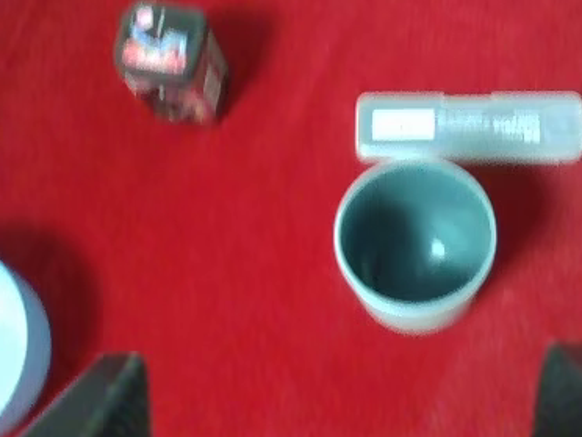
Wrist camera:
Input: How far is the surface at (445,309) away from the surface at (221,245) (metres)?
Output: 0.162
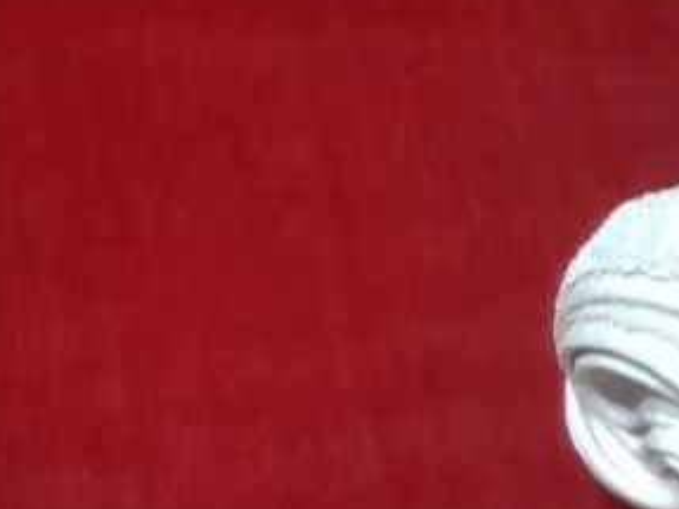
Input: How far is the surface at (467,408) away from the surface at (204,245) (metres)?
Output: 0.089
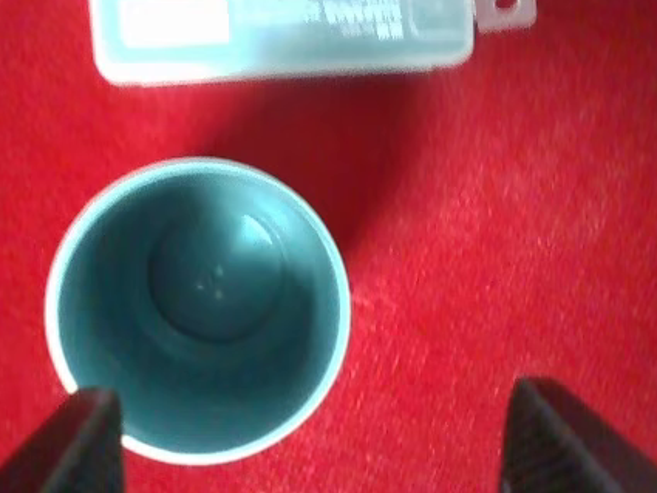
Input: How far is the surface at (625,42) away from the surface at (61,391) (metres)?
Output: 0.226
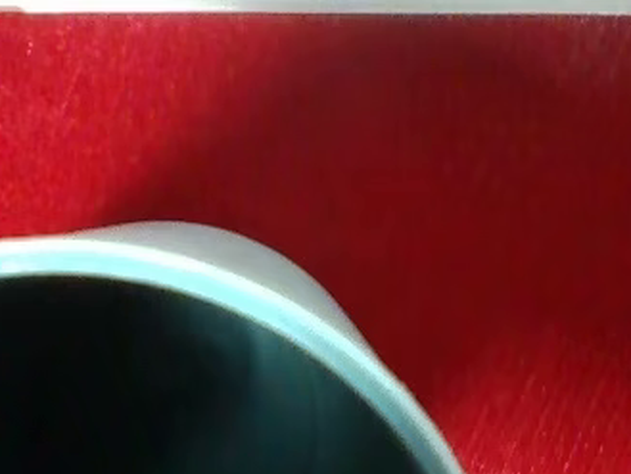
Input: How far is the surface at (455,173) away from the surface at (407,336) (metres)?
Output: 0.028
